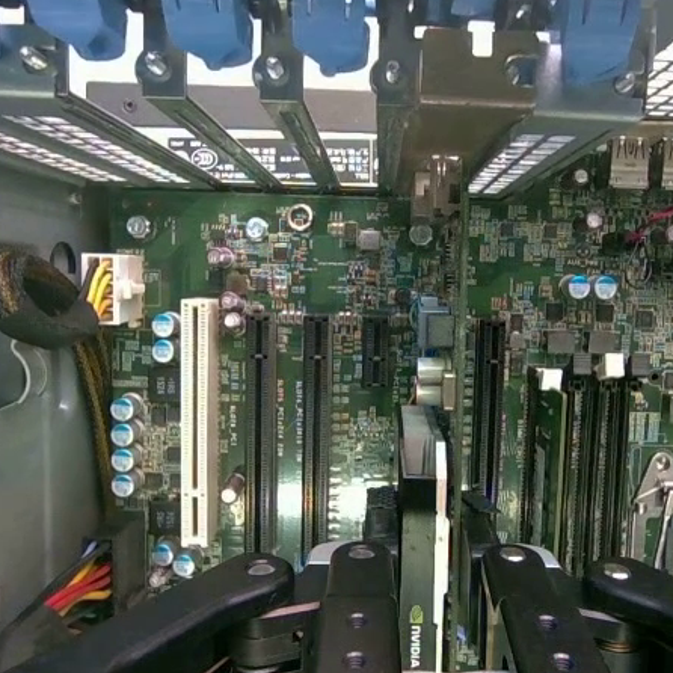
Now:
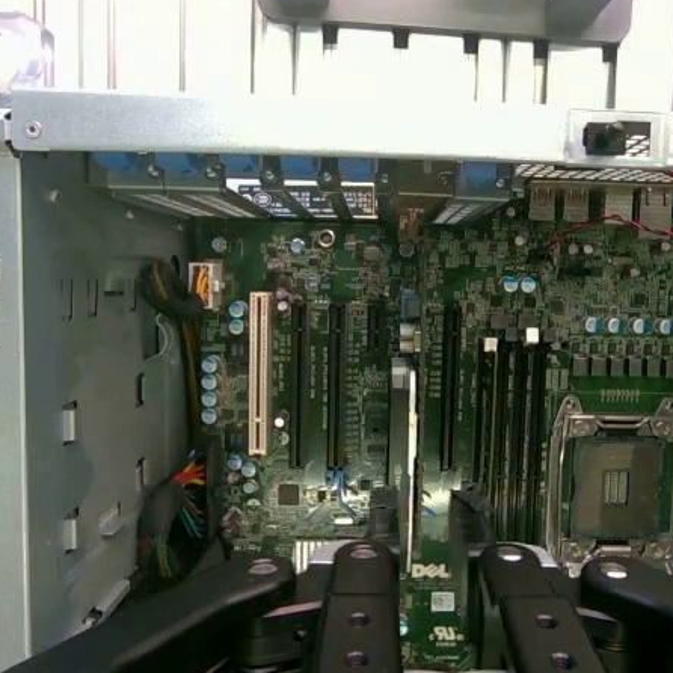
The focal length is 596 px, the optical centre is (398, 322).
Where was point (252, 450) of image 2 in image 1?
[187, 539]
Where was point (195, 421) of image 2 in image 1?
[105, 493]
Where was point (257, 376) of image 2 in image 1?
[193, 426]
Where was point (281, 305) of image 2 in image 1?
[230, 318]
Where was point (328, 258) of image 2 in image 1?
[302, 248]
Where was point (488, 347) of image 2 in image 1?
[548, 383]
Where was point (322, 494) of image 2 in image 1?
hidden
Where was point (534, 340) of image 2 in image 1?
[618, 371]
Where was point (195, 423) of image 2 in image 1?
[105, 495]
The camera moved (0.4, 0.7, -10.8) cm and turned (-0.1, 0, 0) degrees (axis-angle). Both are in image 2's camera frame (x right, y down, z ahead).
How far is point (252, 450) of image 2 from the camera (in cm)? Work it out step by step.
Match in image 1: (187, 539)
Lens distortion: small
With the camera's turn undone = (187, 539) rotated by (0.1, 0, 0) degrees = (187, 538)
Disparity in y = 538 − 450 = 88 px
Pixels from centre = 538 − 322 = 216 px
Depth = (focal length × move down − pixels from centre × move ahead) ÷ disparity = (596 × 0.7 − 216 × (-10.8)) ÷ 88 = (417.2 − (-2332.8)) ÷ 88 = 2750 ÷ 88 = 31.2 cm
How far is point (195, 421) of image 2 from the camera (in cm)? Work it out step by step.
Match in image 1: (105, 493)
Lens distortion: small
With the camera's turn undone = (105, 493) rotated by (0.1, 0, 0) degrees = (105, 492)
Disparity in x = 105 − 195 = -90 px
Pixels from centre = 105 − 398 = -293 px
Depth = (focal length × move right − pixels from centre × move ahead) ÷ disparity = (596 × 0.4 − (-293) × (-10.8)) ÷ (-90) = (238.4 − 3164.4) ÷ (-90) = -2926 ÷ (-90) = 32.5 cm
